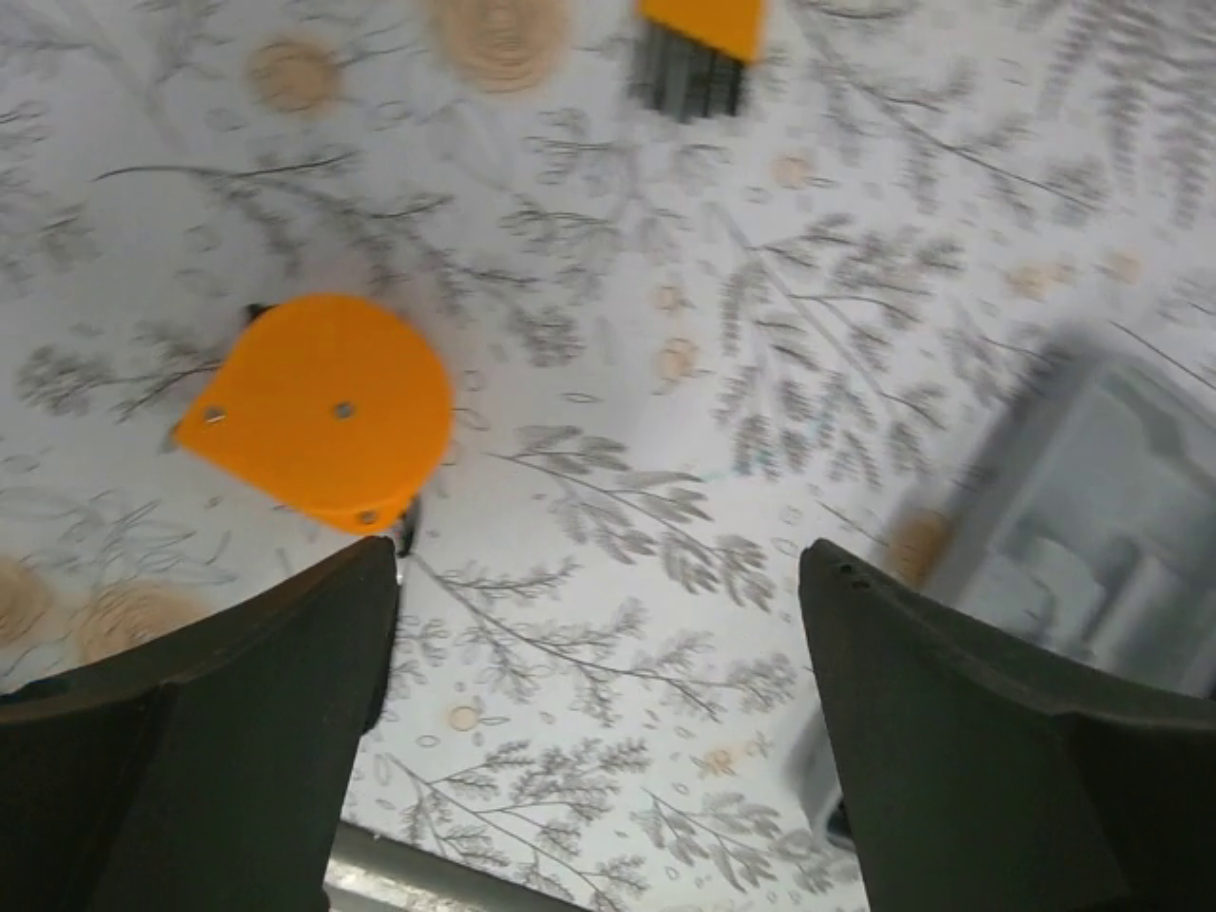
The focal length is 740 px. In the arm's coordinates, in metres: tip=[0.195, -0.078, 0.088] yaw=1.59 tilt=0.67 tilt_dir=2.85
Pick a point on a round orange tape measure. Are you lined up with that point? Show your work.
Round orange tape measure: at (327, 407)
Going straight down, the gripper lands at: (535, 463)
Error right in the picture ≈ -0.056 m
Error up in the picture ≈ 0.023 m
Picture right, in the arm's axes = (cos(yaw), sin(yaw)) = (cos(1.59), sin(1.59)) = (-0.019, 1.000)
Picture up, in the arm's axes = (-sin(yaw), cos(yaw)) = (-1.000, -0.019)
Move = error right · picture right + error up · picture up = -0.056 · (-0.019, 1.000) + 0.023 · (-1.000, -0.019) = (-0.022, -0.056) m
Target = tip + move = (0.195, -0.078) + (-0.022, -0.056) = (0.173, -0.134) m
Distance to move = √((-0.022)² + (-0.056)²) = 0.060 m
Lined up (within 0.02 m)? 0.060 ≥ 0.02, so no
